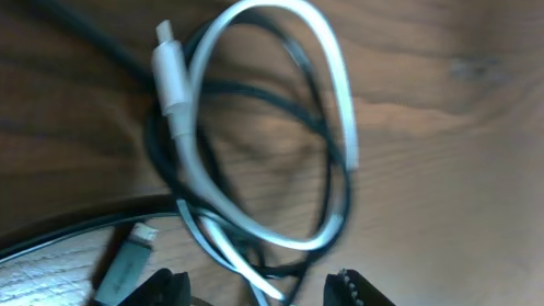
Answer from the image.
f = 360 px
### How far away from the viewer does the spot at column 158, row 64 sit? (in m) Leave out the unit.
0.104

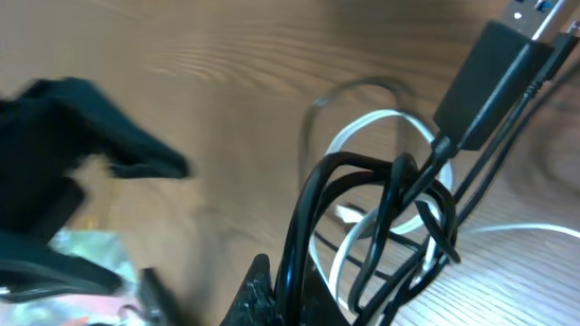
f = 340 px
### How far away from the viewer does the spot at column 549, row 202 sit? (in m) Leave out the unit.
0.208

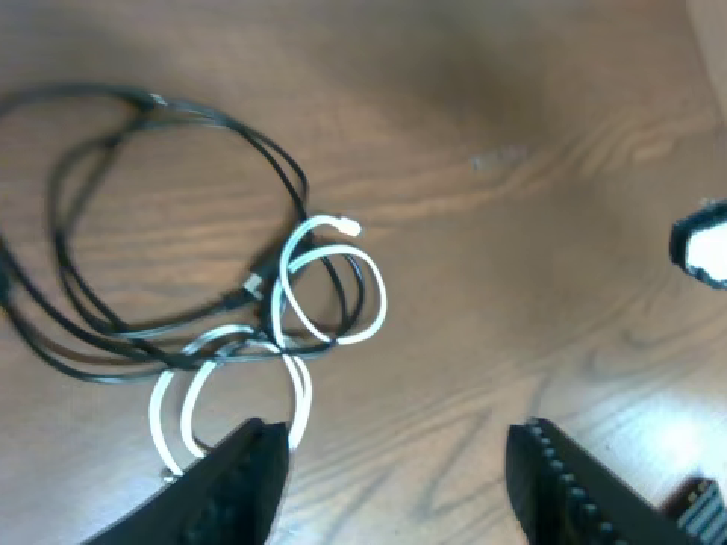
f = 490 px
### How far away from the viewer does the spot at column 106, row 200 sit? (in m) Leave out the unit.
0.336

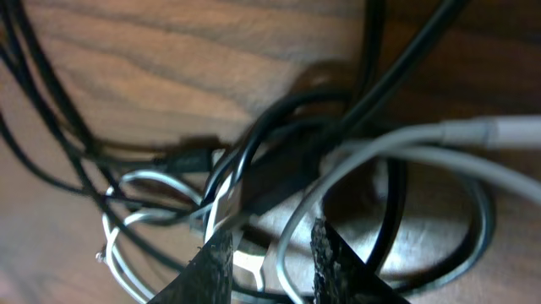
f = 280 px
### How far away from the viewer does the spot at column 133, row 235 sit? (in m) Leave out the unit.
0.159

